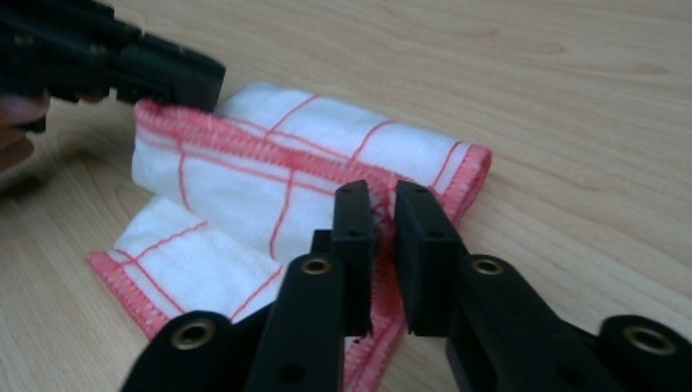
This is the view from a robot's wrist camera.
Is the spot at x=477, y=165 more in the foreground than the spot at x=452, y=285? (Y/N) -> N
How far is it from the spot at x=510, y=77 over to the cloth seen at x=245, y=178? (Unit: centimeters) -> 16.2 cm
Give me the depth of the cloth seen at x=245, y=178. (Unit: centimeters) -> 13.1 cm
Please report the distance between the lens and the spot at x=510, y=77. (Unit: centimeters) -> 20.2 cm
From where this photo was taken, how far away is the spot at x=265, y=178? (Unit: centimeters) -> 12.5 cm
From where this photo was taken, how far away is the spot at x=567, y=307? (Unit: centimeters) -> 12.5 cm
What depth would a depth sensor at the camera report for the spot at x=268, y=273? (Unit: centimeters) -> 13.1 cm
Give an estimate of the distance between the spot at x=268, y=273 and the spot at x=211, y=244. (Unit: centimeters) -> 3.2 cm
